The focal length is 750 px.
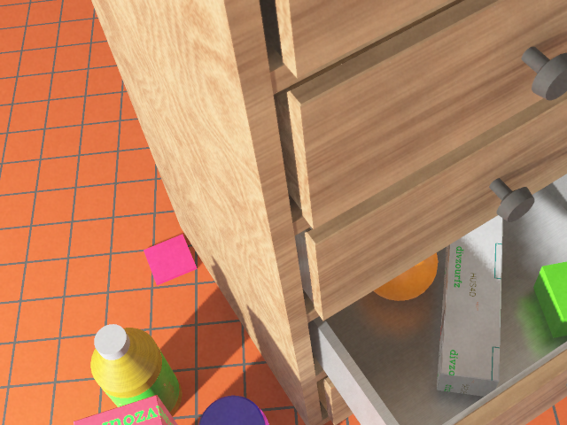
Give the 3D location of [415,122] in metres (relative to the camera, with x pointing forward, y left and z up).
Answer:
(0.415, -0.074, 0.050)

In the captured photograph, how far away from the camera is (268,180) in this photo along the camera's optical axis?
15.73 inches

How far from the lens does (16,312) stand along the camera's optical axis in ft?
2.926

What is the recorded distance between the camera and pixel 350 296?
544 mm

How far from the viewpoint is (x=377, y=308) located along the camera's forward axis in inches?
27.23

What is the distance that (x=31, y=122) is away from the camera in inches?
41.50

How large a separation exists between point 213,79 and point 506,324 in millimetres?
415

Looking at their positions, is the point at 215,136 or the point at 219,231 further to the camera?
the point at 219,231

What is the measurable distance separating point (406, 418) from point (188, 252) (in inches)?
14.75

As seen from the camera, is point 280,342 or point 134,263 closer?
point 280,342

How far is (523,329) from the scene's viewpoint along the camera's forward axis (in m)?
0.668

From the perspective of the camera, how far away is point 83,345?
861 millimetres

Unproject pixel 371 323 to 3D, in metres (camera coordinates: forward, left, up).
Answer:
(0.684, -0.081, -0.102)

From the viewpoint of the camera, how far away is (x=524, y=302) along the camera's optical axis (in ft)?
2.237

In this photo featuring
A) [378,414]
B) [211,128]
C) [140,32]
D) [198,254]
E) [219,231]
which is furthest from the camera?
[198,254]

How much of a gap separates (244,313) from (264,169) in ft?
1.366

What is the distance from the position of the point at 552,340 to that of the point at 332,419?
0.232 metres
